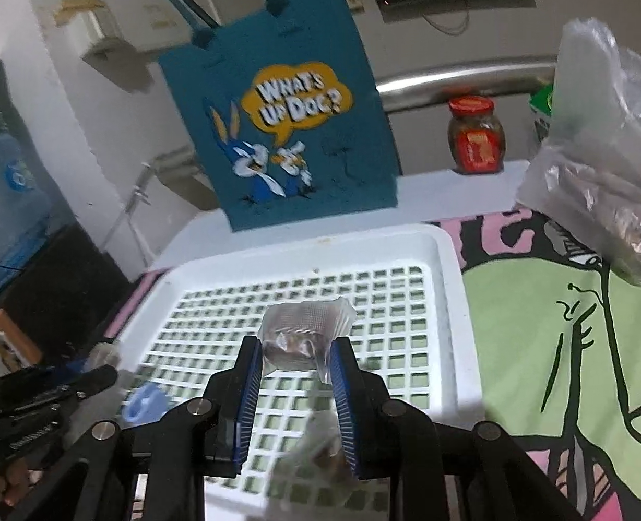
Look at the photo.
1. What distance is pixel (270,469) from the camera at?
about 6.4 inches
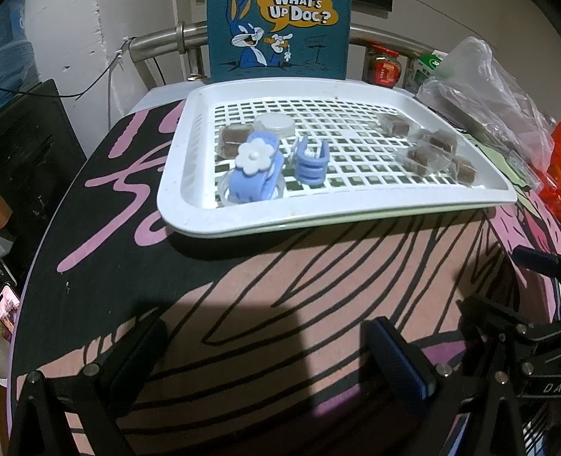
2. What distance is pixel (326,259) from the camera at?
about 5.4 inches
